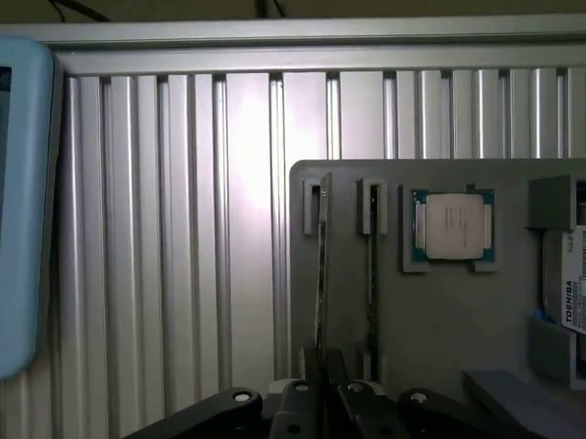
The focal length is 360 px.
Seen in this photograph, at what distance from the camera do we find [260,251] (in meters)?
0.253

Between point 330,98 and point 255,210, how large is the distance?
0.095 metres

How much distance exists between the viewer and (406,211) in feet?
0.764

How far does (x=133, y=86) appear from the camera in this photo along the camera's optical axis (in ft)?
0.827

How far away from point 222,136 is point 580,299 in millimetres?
244

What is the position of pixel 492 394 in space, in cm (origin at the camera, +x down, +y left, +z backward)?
(10.1, -11.8, -21.1)

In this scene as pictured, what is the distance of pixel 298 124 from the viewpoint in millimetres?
251

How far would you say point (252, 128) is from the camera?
0.826ft

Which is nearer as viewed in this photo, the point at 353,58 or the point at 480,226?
the point at 480,226

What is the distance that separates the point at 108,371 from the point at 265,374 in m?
0.111

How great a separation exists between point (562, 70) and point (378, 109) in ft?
0.445

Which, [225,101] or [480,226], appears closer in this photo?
[480,226]

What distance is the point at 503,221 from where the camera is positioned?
24.1 cm

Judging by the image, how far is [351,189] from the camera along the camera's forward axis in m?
0.242

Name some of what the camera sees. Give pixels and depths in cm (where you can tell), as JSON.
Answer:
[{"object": "square silver processor", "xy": [453, 226], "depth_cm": 22.9}, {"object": "ram", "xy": [322, 265]}, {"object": "grey parts holder", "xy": [439, 320], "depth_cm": 24.3}, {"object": "labelled drive", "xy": [572, 293], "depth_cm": 20.9}]

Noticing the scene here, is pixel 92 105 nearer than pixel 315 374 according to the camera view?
No

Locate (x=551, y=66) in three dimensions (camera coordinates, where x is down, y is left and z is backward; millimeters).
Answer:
(-111, -182, -250)

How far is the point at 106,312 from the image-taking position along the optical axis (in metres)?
0.253
